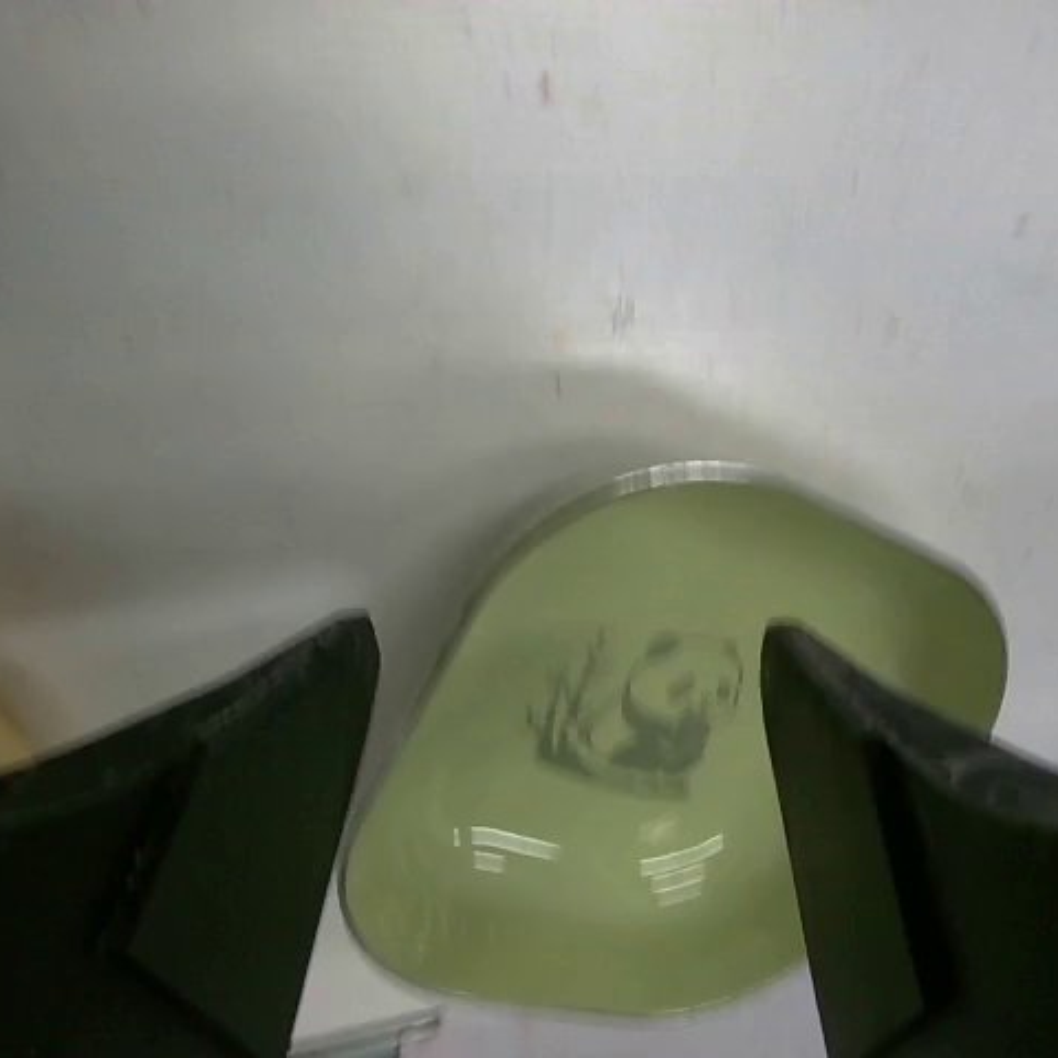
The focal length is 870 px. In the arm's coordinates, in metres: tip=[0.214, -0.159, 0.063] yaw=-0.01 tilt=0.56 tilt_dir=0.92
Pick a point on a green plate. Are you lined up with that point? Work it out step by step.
Green plate: at (571, 838)
Spot straight below the gripper: (493, 519)
Offset right in the picture: about 0.015 m
Offset up in the picture: about -0.096 m
Picture right, in the arm's axes = (cos(yaw), sin(yaw)) = (cos(-0.01), sin(-0.01)) = (1.000, -0.010)
Picture up, in the arm's axes = (-sin(yaw), cos(yaw)) = (0.010, 1.000)
Move = offset right * picture right + offset up * picture up = 0.015 * (1.000, -0.010) + (-0.096) * (0.010, 1.000) = (0.014, -0.096) m
New position = tip + move = (0.214, -0.159) + (0.014, -0.096) = (0.228, -0.255) m
Length of the move = sqrt(0.014^2 + (-0.096)^2) = 0.097 m
Lined up (within 0.02 m)? 0.097 >= 0.02, so no
